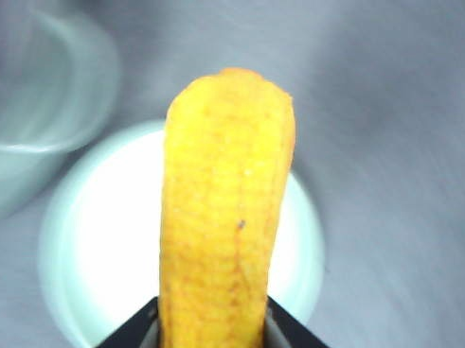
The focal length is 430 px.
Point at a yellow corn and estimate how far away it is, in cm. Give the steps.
Position in the image: (229, 122)
Opposite edges: (160, 259), (269, 264)
Size in the image = sqrt((269 - 160)^2 + (264 - 259)^2) = 109 px
Real size ≈ 2.7 cm
Depth = focal length * real size / size in the image = 430 * 2.7 / 109 = 10.7 cm
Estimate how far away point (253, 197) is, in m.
0.102
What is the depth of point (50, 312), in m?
0.337
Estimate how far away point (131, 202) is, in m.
0.329
